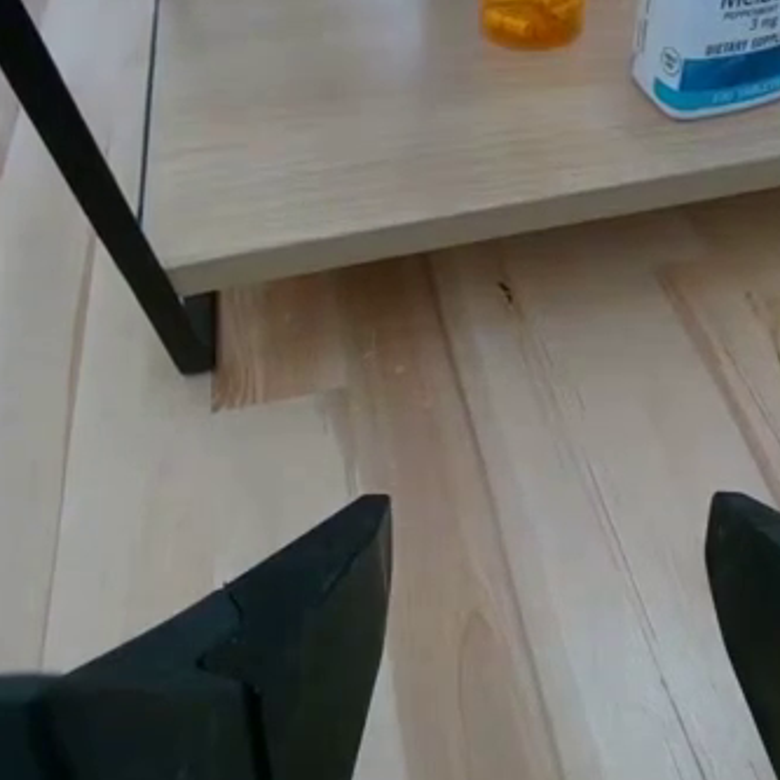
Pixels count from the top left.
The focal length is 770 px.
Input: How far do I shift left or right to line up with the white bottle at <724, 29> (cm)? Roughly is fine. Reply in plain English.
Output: The lateral move that lines the hand up with the white bottle at <724, 29> is 6 cm right.
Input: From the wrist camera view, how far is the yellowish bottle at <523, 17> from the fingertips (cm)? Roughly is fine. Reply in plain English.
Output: The distance from the fingertips to the yellowish bottle at <523, 17> is 22 cm.
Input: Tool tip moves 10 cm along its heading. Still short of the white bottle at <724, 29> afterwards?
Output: Yes.
